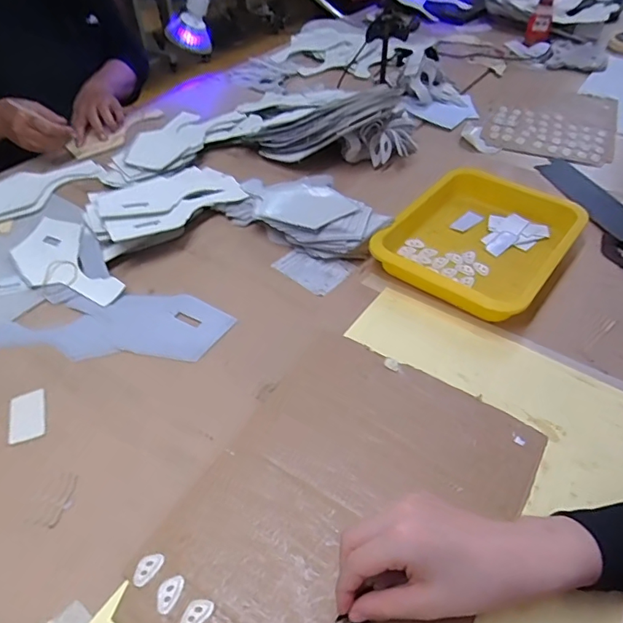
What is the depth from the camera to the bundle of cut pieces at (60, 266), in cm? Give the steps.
Edge pixels: (43, 217), (105, 306)
Physical span across the line of sight ≈ 13.7 cm
Span in the image = sqrt((105 - 43)^2 + (306 - 217)^2) = 108 px
Focal length ≈ 490 px
Distance = focal length * physical span / span in the image = 490 * 13.7 / 108 = 62.2 cm
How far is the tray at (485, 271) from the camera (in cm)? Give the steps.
Edge pixels: (369, 250), (588, 216)
Physical span across the line of sight ≈ 28.6 cm
Span in the image = sqrt((588 - 369)^2 + (250 - 216)^2) = 222 px
Distance = focal length * physical span / span in the image = 490 * 28.6 / 222 = 63.1 cm
